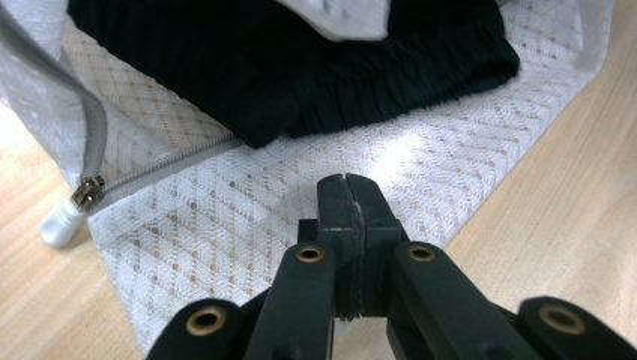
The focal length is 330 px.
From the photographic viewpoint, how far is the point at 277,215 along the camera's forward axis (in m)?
0.103

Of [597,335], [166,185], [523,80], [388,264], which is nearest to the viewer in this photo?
[597,335]

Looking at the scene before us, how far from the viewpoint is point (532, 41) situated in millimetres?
139

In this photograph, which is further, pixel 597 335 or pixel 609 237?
pixel 609 237

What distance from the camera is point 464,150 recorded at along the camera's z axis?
4.50 inches

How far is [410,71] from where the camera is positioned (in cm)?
12.2

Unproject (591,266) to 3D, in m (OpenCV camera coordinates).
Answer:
(0.095, 0.030, 0.113)

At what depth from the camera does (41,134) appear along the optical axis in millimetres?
111

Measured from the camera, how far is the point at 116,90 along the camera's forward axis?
125mm

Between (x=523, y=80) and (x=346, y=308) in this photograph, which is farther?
(x=523, y=80)

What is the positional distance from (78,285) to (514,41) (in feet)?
0.626

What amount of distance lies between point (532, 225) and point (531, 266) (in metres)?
0.015

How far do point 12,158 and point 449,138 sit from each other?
0.519 feet

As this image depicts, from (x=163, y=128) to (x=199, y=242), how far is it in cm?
4.3

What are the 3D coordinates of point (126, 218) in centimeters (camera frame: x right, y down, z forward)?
(-5.7, 1.1, 9.6)

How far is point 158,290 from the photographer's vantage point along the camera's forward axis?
92mm

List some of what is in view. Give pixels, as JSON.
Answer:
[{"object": "black garment", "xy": [301, 60]}]

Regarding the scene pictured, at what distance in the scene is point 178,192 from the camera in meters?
0.102
